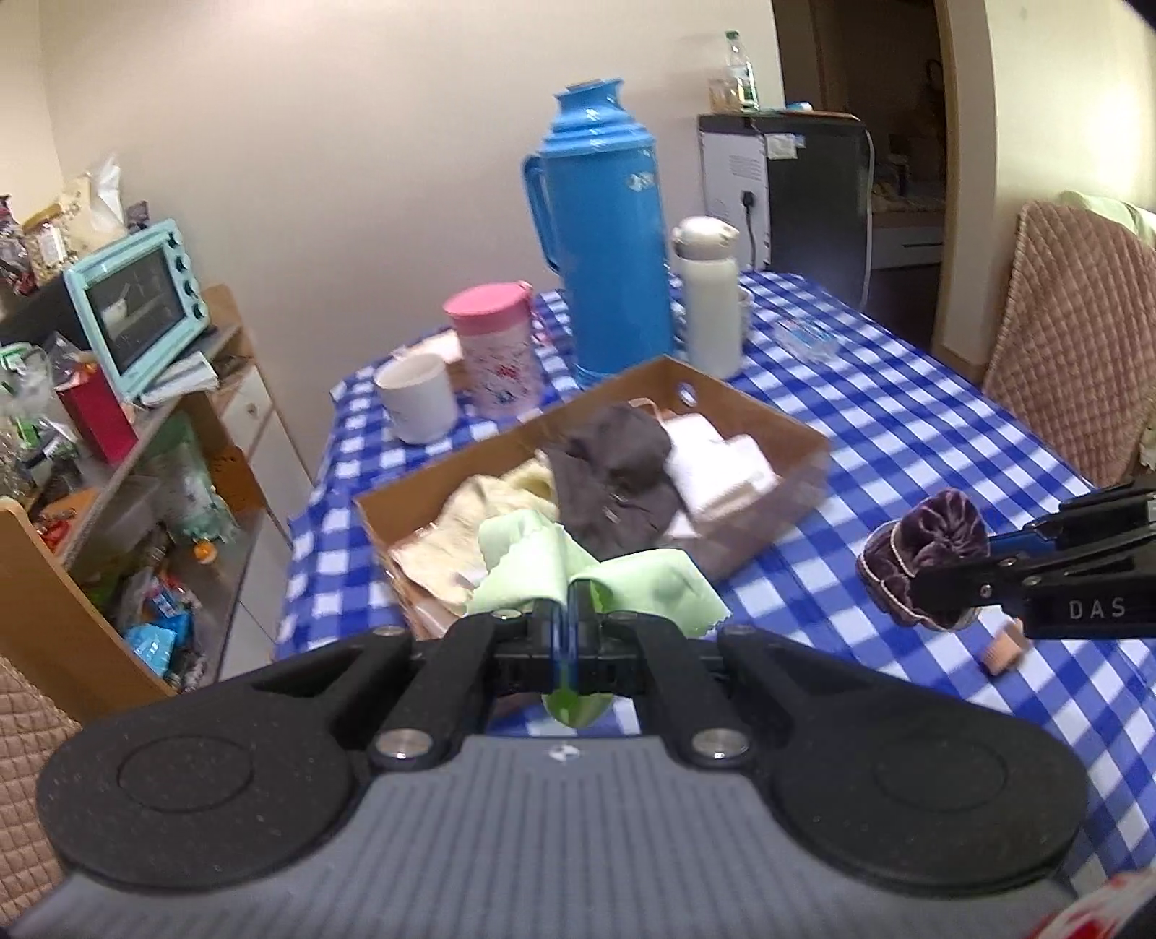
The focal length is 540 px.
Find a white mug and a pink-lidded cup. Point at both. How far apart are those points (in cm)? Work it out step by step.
White mug: at (415, 389), depth ≈ 55.9 cm
Pink-lidded cup: at (491, 318), depth ≈ 55.1 cm
Gap across the image ≈ 11.1 cm
Depth gap = 55.9 - 55.1 = 0.8 cm
Distance = sqrt(gap across the image^2 + depth gap^2) = sqrt(11.1^2 + 0.8^2) = 11.1 cm
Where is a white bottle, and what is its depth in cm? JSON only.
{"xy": [704, 243], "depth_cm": 52.7}
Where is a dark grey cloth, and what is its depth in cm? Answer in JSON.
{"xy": [615, 490], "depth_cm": 40.2}
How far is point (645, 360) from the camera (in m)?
0.61
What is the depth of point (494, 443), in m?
0.48
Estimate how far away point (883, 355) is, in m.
0.61
